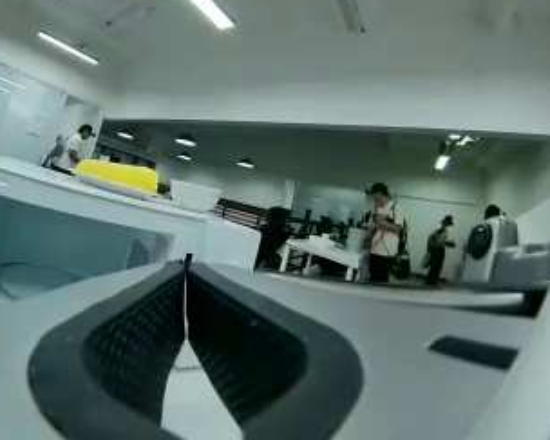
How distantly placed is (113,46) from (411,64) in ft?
16.293

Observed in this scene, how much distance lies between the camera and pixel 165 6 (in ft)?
9.074

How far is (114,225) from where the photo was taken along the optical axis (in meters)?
0.550

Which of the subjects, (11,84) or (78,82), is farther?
(78,82)

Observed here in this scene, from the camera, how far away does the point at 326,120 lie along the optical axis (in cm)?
302.8

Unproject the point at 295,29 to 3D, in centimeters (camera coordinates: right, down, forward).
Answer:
(42.3, -243.5, 310.8)

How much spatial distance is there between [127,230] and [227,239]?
10.91 inches

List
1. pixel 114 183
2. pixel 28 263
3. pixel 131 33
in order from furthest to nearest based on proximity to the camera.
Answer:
pixel 131 33 → pixel 28 263 → pixel 114 183

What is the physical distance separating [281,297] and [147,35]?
195.60 inches

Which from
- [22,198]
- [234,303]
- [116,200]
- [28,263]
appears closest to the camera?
[234,303]

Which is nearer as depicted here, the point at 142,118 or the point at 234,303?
the point at 234,303

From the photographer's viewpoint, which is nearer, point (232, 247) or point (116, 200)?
point (116, 200)

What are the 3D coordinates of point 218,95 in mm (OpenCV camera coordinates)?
(-772, -1797, 3641)

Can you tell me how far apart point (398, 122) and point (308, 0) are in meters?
1.692

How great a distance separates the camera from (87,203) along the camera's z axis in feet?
0.962

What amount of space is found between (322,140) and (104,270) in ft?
14.179

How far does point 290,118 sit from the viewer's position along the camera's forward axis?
10.523 feet

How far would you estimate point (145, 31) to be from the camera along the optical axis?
3.348 meters

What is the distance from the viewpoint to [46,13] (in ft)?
8.863

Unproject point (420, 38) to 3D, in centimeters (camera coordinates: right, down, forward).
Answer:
(175.8, -180.9, 259.5)

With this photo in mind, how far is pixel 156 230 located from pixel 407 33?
350.7cm

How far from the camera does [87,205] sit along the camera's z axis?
294 mm

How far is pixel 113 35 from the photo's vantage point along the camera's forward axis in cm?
344.3
